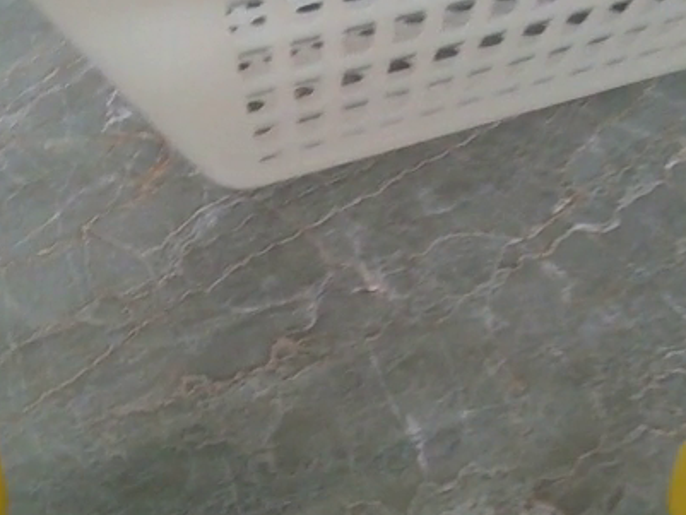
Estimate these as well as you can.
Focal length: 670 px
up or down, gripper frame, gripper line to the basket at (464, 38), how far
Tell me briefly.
Around 4.5 cm up, I think.
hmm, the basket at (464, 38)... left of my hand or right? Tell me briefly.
The basket at (464, 38)? right.
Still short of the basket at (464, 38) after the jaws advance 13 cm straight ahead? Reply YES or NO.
NO
